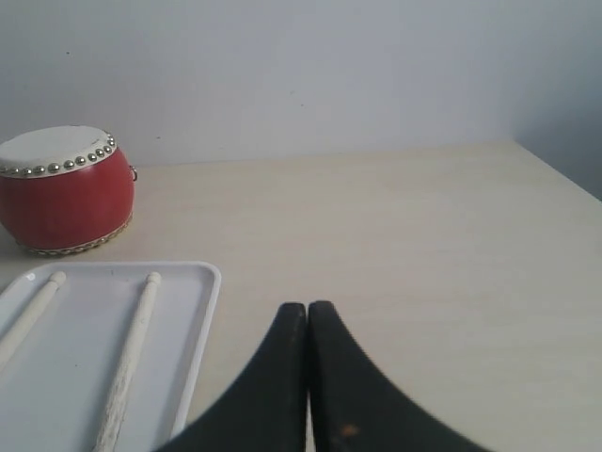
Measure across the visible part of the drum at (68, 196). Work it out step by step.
True size: about 13.9 cm
Edges: (68, 126), (68, 253)
Apparent size = 253 - 126 = 127 px
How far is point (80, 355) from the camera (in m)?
0.366
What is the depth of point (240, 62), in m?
0.614
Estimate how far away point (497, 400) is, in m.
0.321
